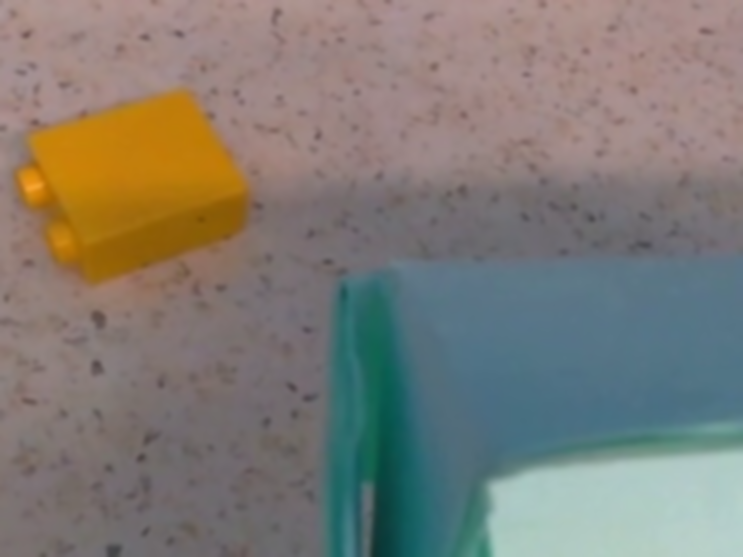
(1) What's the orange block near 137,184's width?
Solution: About 42 millimeters across.
